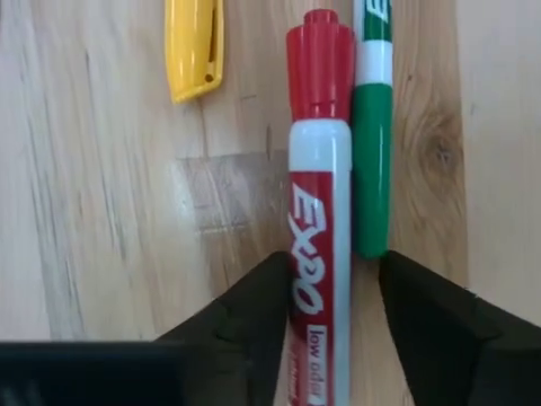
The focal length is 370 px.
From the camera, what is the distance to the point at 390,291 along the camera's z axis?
0.093 metres

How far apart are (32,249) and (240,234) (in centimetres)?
6.2

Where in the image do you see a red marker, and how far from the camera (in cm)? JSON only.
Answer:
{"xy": [319, 203], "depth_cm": 8.8}

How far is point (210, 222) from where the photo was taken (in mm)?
107

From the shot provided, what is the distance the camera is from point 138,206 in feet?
0.358

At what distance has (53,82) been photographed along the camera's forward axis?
11.0cm

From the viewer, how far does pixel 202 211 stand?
0.107 m

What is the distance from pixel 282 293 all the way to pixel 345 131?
42 millimetres

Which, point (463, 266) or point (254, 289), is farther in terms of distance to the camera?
point (463, 266)

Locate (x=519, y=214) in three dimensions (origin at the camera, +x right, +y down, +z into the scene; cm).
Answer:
(7.0, 0.3, 9.6)

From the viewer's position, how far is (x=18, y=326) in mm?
116

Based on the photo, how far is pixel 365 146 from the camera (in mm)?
92

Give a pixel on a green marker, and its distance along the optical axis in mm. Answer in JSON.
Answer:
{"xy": [371, 147], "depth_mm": 92}

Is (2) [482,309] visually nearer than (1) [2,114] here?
Yes

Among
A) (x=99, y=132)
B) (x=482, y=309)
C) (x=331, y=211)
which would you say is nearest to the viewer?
(x=482, y=309)

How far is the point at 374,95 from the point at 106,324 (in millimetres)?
100

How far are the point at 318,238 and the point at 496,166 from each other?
0.180ft

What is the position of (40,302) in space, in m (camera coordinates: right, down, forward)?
(-0.068, 0.030, 0.115)

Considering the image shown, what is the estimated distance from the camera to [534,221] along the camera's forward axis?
9.5 cm
